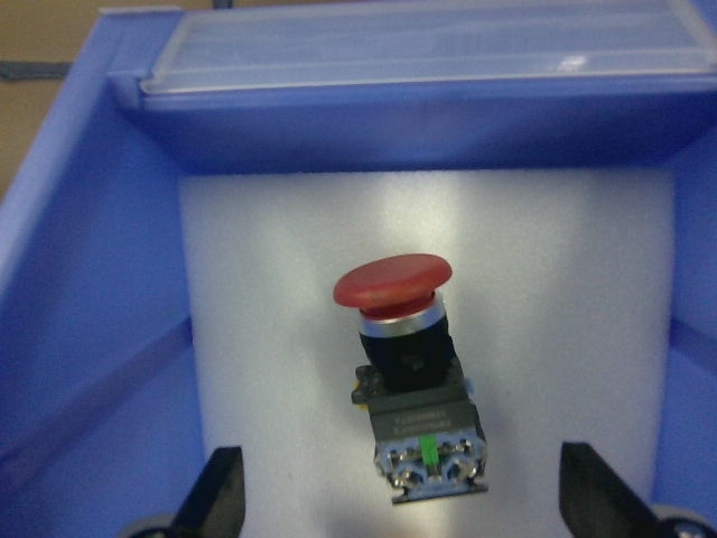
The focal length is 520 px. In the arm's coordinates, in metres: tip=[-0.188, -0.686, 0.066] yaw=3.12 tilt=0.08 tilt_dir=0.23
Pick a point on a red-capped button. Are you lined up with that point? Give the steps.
Red-capped button: pixel (408, 351)
Going straight down, the gripper lands at: (399, 430)
Offset right in the image ≈ 0.003 m
Offset up in the image ≈ 0.027 m
Image right, in the arm's axes = (cos(yaw), sin(yaw)) = (cos(3.12), sin(3.12)) = (-1.000, 0.022)
Image up, in the arm's axes = (-sin(yaw), cos(yaw)) = (-0.022, -1.000)
Move = offset right × image right + offset up × image up = 0.003 × (-1.000, 0.022) + 0.027 × (-0.022, -1.000) = (-0.004, -0.027) m
Goal = tip + move = (-0.188, -0.686) + (-0.004, -0.027) = (-0.192, -0.713) m
Distance to move = √((-0.004)² + (-0.027)²) = 0.027 m
Lined up (within 0.02 m)? 0.027 ≥ 0.02, so no
